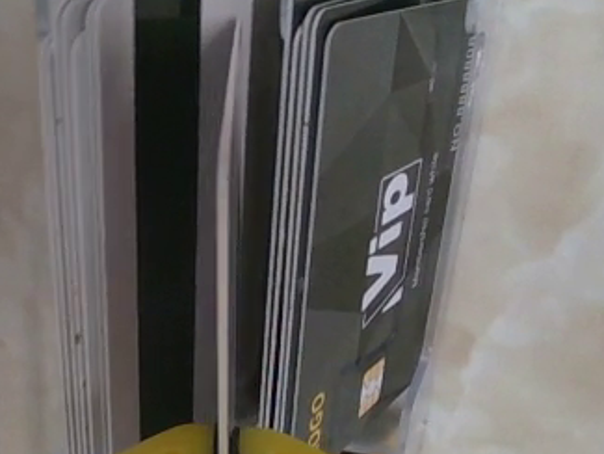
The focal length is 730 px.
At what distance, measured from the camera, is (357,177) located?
0.382 feet

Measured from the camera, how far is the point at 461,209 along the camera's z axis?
16.0 cm

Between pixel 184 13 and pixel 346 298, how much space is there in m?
0.056

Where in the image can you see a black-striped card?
[168,214]

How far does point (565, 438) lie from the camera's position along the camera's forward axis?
179 millimetres

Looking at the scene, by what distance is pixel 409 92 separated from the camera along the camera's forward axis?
12.2cm

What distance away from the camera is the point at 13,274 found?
0.192 meters

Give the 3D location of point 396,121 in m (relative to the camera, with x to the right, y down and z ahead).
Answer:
(0.015, -0.017, 0.122)

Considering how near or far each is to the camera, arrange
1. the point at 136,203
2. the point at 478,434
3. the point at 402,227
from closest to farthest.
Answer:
the point at 136,203 < the point at 402,227 < the point at 478,434

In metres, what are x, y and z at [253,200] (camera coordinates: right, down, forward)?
(-0.007, -0.004, 0.106)

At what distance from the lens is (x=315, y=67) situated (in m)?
0.099

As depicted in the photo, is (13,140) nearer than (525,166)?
No

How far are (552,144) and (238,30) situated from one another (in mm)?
81

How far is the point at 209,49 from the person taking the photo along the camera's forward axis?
0.096m

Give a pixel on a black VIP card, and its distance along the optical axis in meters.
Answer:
[383,231], 0.130 meters

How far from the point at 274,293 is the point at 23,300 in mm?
111

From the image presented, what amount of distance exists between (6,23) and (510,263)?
0.126 meters

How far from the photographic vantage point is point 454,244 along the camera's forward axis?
16.4 cm

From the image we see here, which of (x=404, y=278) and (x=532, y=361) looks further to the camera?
(x=532, y=361)

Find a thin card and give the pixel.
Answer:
(223,272)
